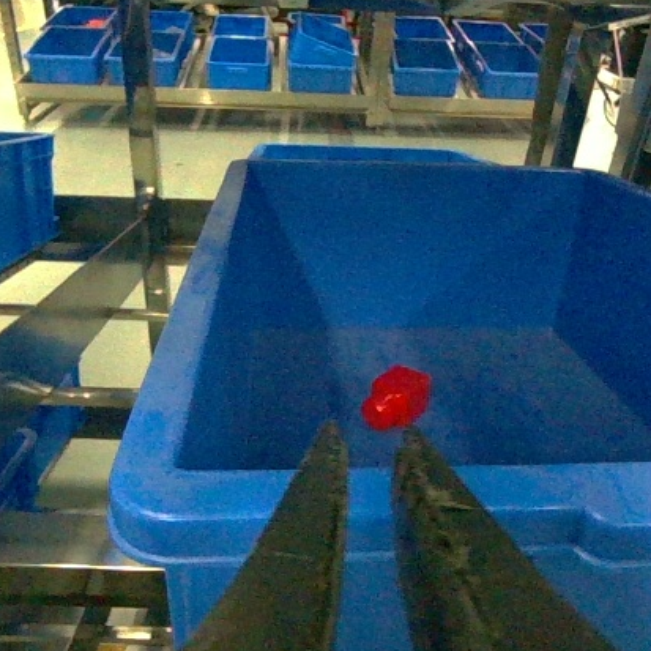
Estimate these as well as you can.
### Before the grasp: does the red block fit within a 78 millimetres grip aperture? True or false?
true

